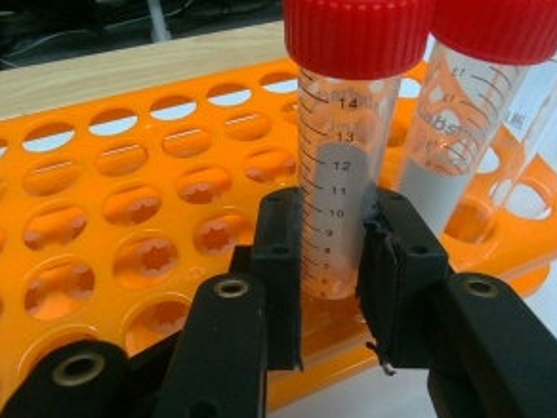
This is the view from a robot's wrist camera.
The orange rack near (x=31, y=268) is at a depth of 0.11 meters.
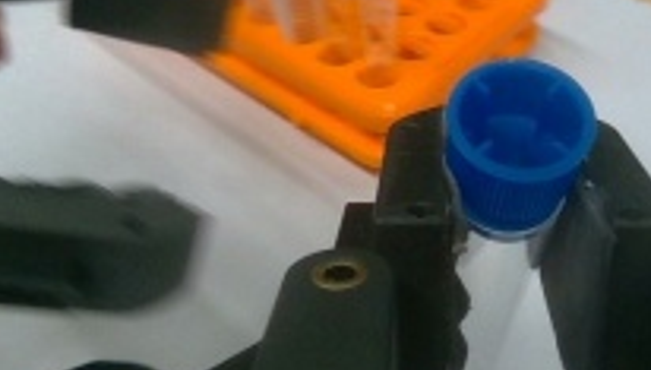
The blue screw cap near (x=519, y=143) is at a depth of 0.07 meters.
